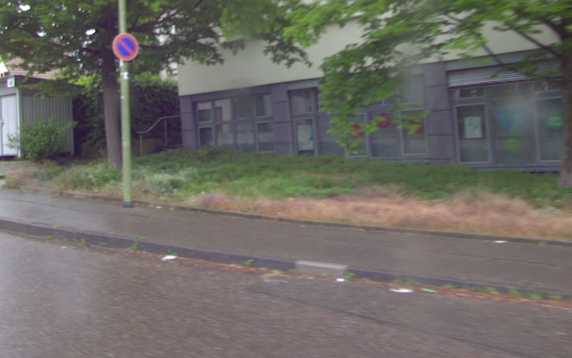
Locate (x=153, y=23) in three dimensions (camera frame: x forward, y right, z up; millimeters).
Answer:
(10746, -2599, 2967)

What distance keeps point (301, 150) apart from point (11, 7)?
749cm

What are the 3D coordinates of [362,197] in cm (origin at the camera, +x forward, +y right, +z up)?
(868, 109, -25)

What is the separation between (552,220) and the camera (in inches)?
284

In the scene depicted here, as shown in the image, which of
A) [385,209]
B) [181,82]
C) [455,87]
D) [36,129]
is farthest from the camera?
[181,82]

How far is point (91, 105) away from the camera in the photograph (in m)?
15.9

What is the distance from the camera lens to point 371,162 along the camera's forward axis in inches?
492

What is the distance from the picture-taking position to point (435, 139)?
1252 centimetres

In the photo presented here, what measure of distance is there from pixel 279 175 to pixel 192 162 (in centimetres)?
341

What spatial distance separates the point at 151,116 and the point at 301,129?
5.36 meters

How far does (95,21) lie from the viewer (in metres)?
9.54

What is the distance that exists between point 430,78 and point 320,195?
5164 millimetres

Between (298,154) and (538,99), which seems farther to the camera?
(298,154)

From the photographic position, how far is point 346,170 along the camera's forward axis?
1181cm

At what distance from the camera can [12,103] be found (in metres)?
14.6

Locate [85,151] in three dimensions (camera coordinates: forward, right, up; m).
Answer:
(16.28, -5.96, 0.77)

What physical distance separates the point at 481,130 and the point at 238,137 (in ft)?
20.3

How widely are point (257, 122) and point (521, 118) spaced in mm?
6086

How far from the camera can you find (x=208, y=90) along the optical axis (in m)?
15.4

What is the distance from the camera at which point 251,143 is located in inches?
605

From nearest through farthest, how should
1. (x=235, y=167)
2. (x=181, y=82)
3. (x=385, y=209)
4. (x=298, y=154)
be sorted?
(x=385, y=209), (x=235, y=167), (x=298, y=154), (x=181, y=82)

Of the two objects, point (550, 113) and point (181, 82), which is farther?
point (181, 82)

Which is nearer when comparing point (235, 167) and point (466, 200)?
point (466, 200)
